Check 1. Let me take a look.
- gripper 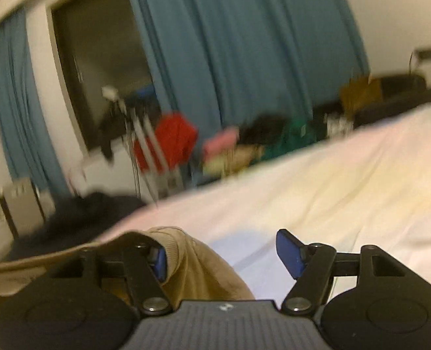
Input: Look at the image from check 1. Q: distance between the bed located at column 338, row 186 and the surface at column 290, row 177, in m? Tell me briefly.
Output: I get 0.12 m.
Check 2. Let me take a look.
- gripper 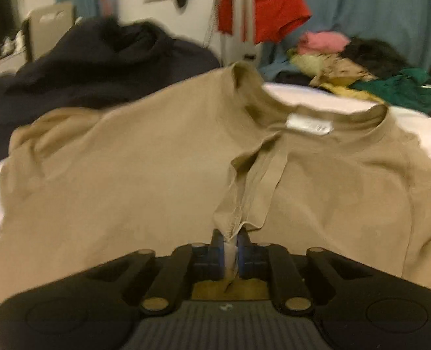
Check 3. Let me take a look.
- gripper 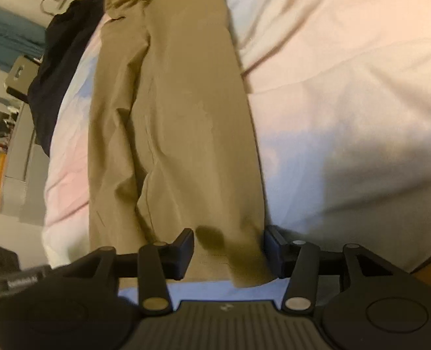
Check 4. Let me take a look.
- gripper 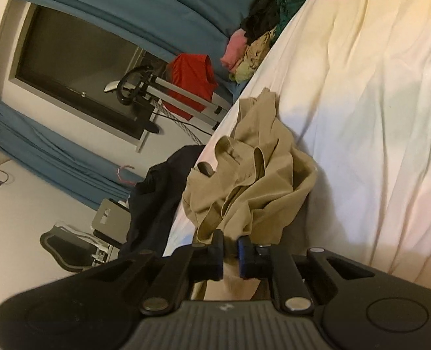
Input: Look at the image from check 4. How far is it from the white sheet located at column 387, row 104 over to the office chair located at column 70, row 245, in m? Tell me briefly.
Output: Roughly 1.96 m.
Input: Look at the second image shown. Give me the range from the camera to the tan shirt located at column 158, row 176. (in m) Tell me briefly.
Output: Depth: 0.19 m.
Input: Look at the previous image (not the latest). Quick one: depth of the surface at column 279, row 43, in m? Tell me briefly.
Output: Maybe 0.16 m.
